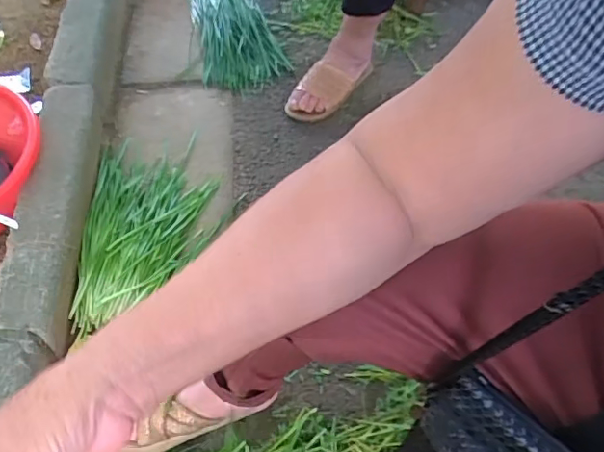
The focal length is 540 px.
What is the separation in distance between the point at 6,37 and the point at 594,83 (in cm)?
138.2

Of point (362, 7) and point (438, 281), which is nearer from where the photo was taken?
point (438, 281)

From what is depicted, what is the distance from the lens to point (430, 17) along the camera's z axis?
132.1 centimetres

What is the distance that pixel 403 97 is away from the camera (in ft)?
1.134

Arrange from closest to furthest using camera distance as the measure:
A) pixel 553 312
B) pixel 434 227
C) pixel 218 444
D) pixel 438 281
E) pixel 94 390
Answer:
pixel 94 390
pixel 553 312
pixel 434 227
pixel 438 281
pixel 218 444

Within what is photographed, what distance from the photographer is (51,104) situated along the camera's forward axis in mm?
958

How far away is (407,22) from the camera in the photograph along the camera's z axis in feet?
4.310

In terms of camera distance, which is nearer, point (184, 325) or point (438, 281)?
point (184, 325)

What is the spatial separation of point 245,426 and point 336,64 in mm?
738

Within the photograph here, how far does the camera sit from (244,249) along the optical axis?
1.022 feet

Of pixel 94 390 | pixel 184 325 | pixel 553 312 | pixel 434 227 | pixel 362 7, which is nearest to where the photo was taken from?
pixel 94 390

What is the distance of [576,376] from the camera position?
0.418m

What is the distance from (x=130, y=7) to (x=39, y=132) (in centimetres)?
59.7

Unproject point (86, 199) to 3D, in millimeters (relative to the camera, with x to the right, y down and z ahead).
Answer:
(-362, -44, 865)

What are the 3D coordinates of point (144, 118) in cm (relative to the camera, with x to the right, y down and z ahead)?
(-34.2, -22.8, 115.2)

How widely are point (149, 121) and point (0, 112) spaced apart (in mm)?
300

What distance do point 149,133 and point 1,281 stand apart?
50.1 centimetres

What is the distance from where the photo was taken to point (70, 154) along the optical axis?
0.886 m

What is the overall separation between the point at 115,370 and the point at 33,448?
0.054 m

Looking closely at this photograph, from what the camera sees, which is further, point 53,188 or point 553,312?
point 53,188

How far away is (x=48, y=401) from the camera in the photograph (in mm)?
232

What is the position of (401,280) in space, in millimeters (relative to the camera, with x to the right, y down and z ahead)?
(63, 38, 379)

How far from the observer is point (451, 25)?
4.250ft
